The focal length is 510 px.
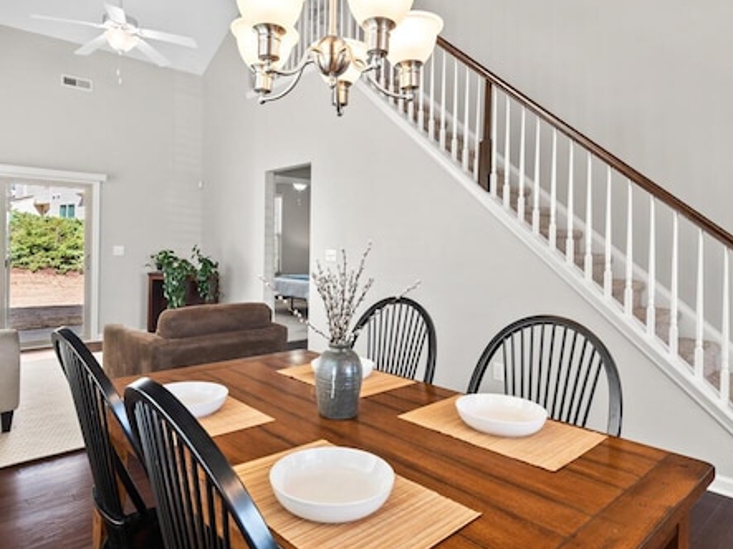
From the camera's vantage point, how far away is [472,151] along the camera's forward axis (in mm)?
4399

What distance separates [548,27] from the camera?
434 cm

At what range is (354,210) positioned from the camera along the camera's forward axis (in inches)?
181

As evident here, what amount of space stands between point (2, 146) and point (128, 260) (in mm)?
1882

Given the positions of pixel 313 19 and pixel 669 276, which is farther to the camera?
pixel 313 19

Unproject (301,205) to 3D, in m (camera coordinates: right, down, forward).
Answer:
(-1.18, -1.26, 9.15)

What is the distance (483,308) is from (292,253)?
5.87 m

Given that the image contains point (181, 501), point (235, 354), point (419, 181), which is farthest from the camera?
point (419, 181)

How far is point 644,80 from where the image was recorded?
12.5 feet

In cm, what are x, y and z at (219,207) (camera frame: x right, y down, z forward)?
(-198, -90, 669)

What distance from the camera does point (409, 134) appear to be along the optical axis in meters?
4.03

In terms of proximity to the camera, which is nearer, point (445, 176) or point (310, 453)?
point (310, 453)

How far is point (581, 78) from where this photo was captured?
13.6 ft

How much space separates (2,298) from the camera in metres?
5.61

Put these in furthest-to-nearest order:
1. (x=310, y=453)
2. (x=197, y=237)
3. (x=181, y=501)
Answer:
(x=197, y=237) → (x=310, y=453) → (x=181, y=501)

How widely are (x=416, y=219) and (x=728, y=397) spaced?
7.33 feet

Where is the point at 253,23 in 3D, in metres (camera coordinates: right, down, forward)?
(-0.41, -0.92, 1.80)

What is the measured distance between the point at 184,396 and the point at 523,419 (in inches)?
40.8

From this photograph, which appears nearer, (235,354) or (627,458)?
(627,458)

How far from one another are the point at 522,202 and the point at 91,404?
9.31ft

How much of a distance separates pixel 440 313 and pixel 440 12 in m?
3.23

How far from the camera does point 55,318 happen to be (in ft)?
19.9

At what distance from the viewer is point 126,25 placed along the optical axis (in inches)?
144
